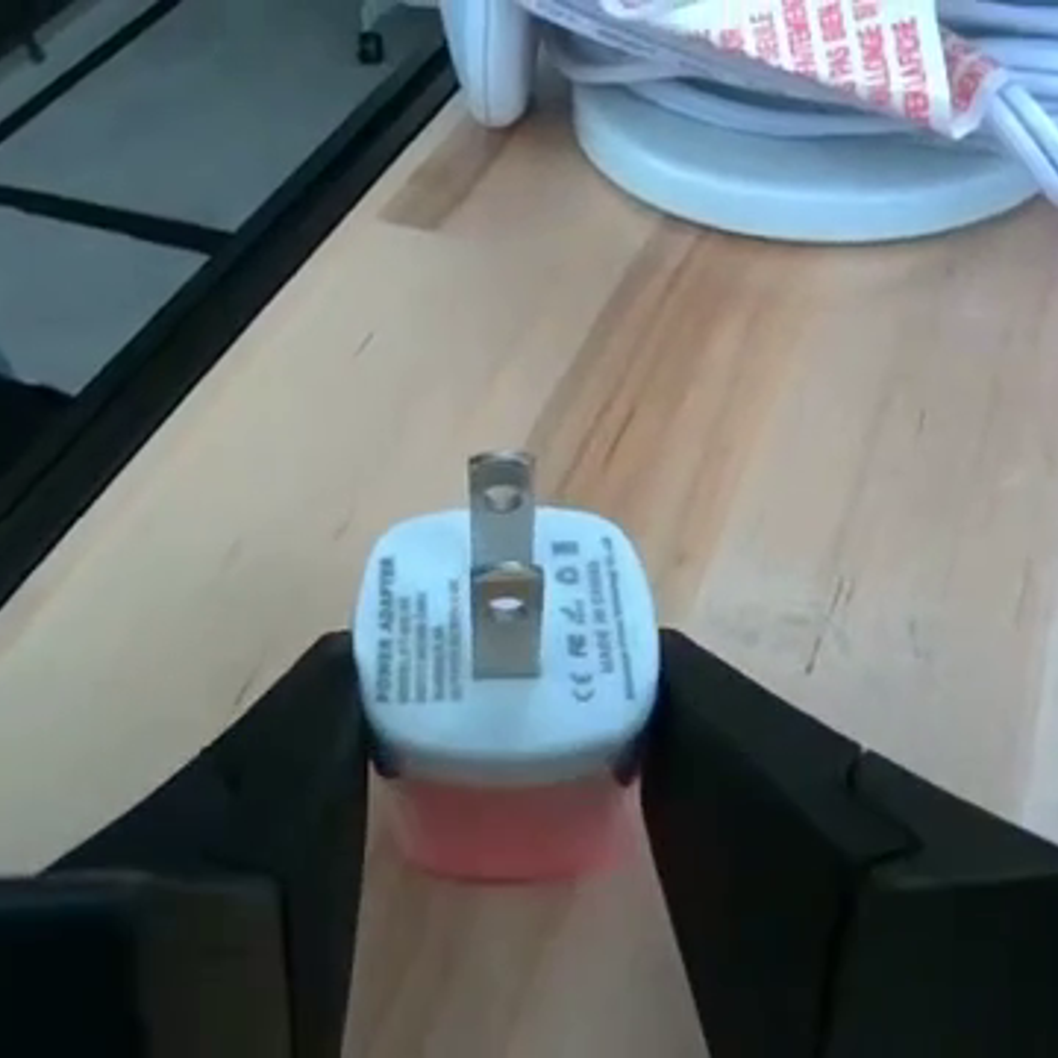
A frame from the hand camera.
the small pink-and-white plug adapter camera range	9.2 centimetres
